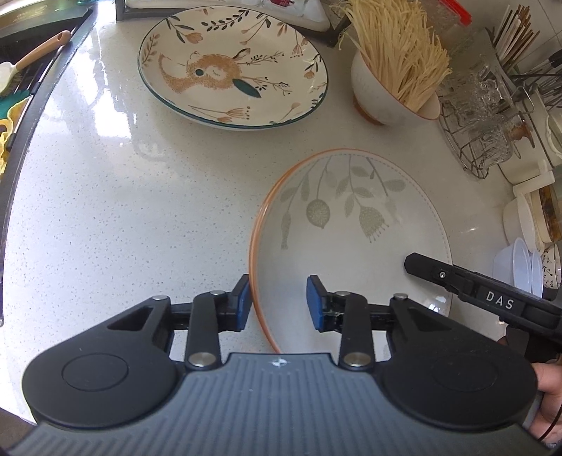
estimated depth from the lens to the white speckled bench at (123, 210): 166 mm
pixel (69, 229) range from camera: 146 mm
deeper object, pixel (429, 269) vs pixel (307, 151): Pixel (307, 151)
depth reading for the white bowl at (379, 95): 217 mm
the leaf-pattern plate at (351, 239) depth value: 212 mm
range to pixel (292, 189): 176 mm
